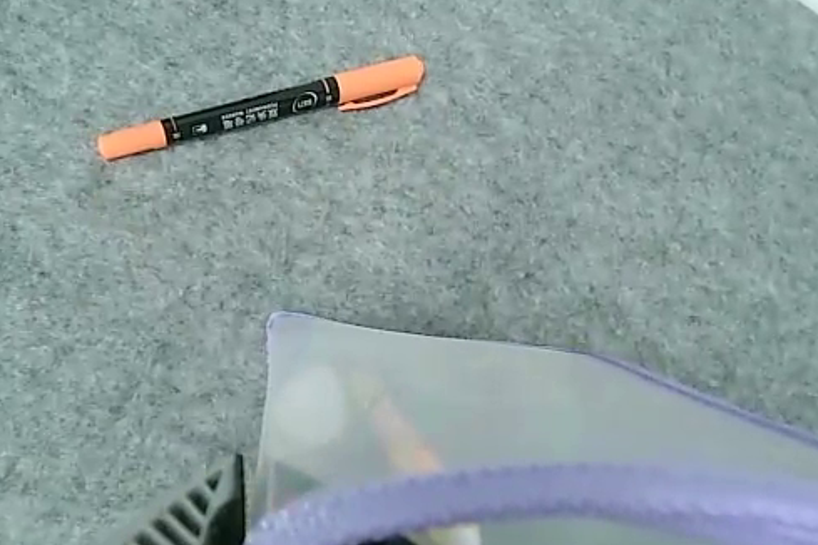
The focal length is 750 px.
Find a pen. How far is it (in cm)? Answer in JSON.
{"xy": [372, 86], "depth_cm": 32.0}
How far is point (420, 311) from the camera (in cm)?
31.2
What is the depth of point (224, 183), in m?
0.306
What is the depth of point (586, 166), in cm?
34.3
